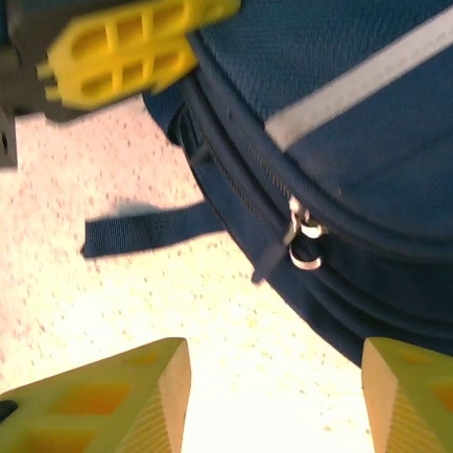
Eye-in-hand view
Sideways distance, fingertips to the backpack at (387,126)? Round it.
Right 3 centimeters

In the wrist image, what vertical offset does the backpack have from the end effector's pointing axis? Round it.
Up 4 centimeters

Along the line the hand is pointing, how far ahead of the fingertips does the backpack lie? Round it.
3 centimeters

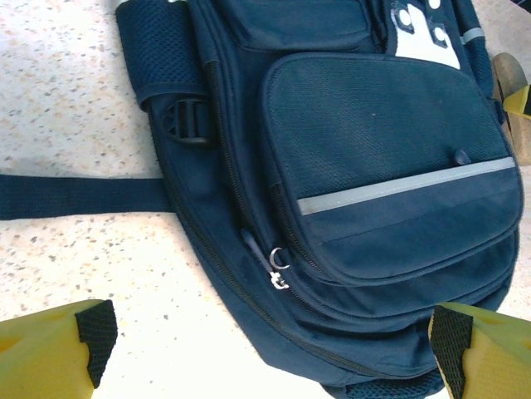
Sideways distance, fingertips to the backpack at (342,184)? Round it.
Right 5 centimeters

In the wrist image, what vertical offset does the dark buckle at (188,124) have from the end effector's pointing axis? Round it.
Up 2 centimeters

Along the line the hand is pointing, how far ahead of the fingertips does the dark buckle at (188,124) lie? Round it.
14 centimeters

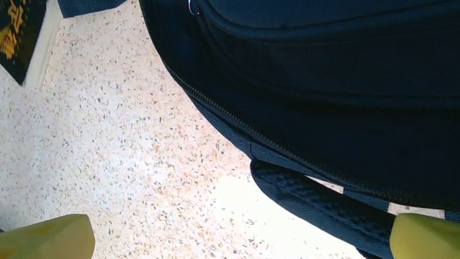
Sideways distance, fingertips to the padded handle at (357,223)? Round it.
Right 5 centimeters

Along the line the hand is pointing, how far ahead of the fingertips does the padded handle lie? Round it.
2 centimeters

